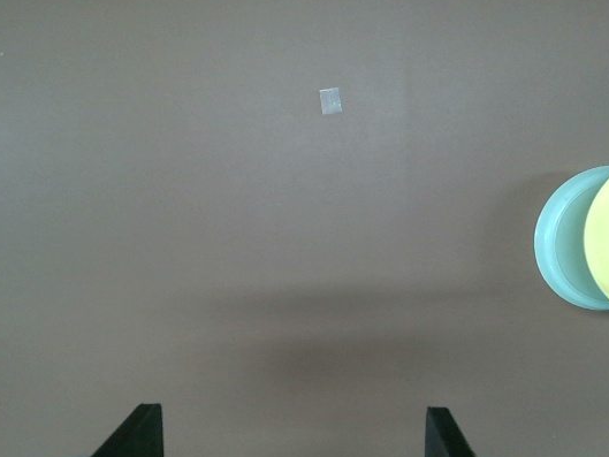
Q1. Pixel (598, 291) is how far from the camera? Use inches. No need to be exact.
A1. About 19 in

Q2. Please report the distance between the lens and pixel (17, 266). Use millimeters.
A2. About 612 mm

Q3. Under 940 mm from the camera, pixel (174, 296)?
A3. Yes

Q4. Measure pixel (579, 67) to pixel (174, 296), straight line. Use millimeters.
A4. About 578 mm

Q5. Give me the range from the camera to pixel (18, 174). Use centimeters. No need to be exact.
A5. About 60 cm

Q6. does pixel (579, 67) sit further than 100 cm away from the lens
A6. No

